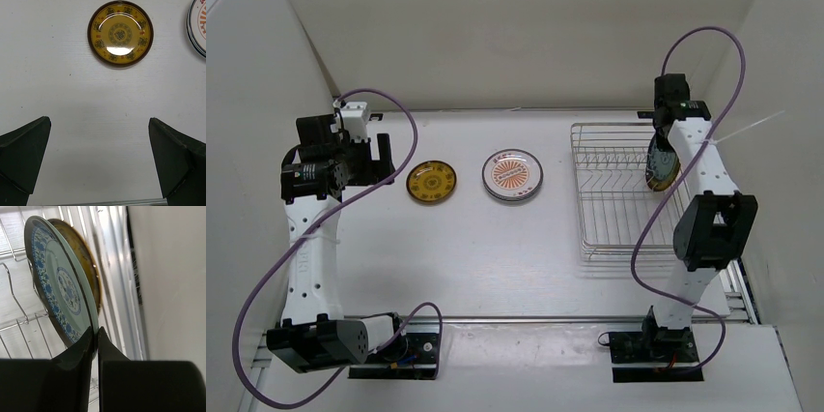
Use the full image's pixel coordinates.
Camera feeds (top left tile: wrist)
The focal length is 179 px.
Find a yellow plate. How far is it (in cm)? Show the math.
Position in the image: (120, 32)
Edge pixels: (87, 33), (153, 33)
Size in the image = 153 - 87 = 66 px
Actual size ≈ 15.0 cm
Depth = focal length · actual size / size in the image = 179 · 15.0 / 66 = 40.7 cm
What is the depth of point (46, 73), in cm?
41.9
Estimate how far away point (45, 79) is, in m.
0.419
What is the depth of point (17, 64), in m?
0.417
